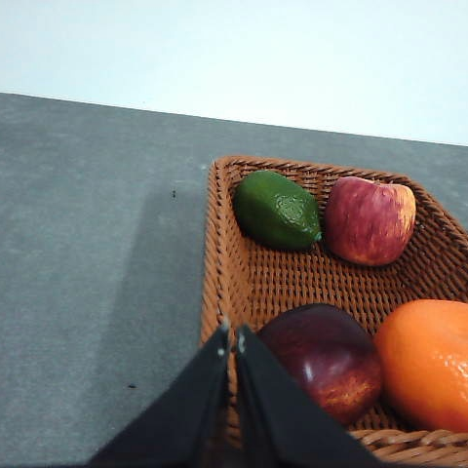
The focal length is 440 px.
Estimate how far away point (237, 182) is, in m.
0.402
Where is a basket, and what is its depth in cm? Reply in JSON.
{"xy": [253, 282], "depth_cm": 34.0}
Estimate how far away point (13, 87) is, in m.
0.676
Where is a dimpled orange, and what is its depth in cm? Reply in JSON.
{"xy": [456, 368], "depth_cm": 21.1}
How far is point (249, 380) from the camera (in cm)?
9.5
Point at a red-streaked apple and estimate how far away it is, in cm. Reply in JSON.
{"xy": [368, 214], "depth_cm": 33.8}
